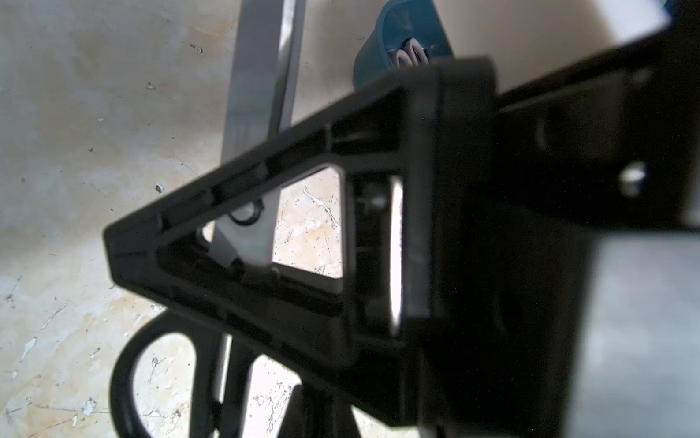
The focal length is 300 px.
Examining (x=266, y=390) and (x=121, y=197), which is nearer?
(x=121, y=197)

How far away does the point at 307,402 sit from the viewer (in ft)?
0.27

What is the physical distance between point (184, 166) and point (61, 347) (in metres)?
0.15

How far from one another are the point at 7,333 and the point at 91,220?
0.269 feet

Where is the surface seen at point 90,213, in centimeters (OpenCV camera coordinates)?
(-19.1, -0.4, 20.2)

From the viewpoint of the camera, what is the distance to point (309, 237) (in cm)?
28.9

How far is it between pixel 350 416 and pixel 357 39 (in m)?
0.36

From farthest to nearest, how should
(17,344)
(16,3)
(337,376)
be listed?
1. (16,3)
2. (17,344)
3. (337,376)

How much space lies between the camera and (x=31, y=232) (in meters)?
0.18

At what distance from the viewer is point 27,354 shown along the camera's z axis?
17.7cm

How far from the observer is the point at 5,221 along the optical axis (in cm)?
17.9

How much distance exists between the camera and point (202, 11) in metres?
0.26

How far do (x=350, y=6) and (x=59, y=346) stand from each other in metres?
0.40

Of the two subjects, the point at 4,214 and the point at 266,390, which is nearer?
the point at 4,214

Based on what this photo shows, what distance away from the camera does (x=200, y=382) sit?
7.6 cm

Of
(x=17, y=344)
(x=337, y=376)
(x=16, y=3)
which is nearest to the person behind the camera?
(x=337, y=376)

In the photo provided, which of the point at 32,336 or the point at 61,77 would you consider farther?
the point at 61,77

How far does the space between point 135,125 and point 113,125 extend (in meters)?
0.01

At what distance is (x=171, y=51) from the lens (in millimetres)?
244

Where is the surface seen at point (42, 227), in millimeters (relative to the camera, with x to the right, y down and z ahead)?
(-213, 6, 188)

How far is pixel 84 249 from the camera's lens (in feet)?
0.65

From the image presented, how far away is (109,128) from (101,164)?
0.089 ft

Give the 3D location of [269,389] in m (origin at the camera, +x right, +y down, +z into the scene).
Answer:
(-0.072, 0.141, 0.251)
